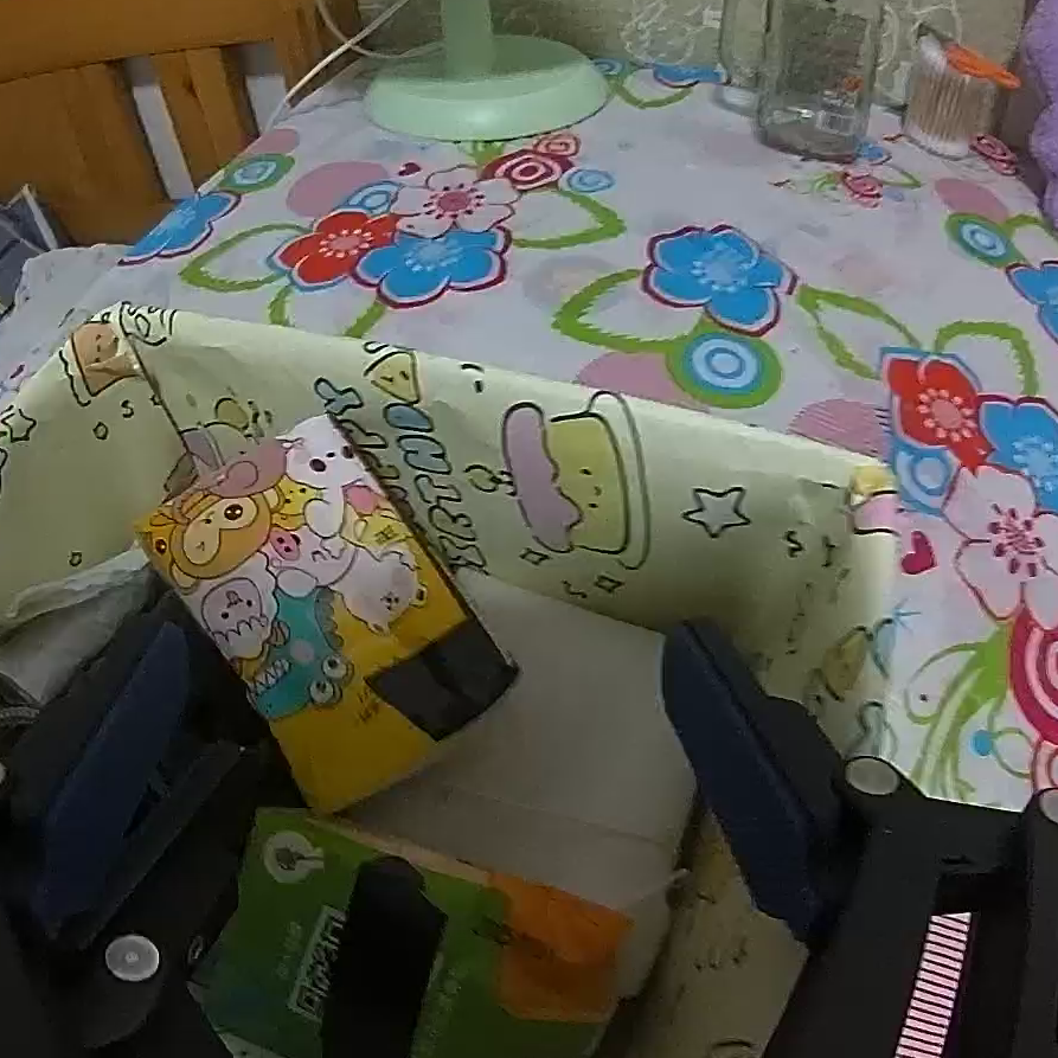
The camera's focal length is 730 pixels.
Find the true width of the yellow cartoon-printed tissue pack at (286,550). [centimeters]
4.5 centimeters
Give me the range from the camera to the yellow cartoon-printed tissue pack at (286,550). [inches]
5.5 inches
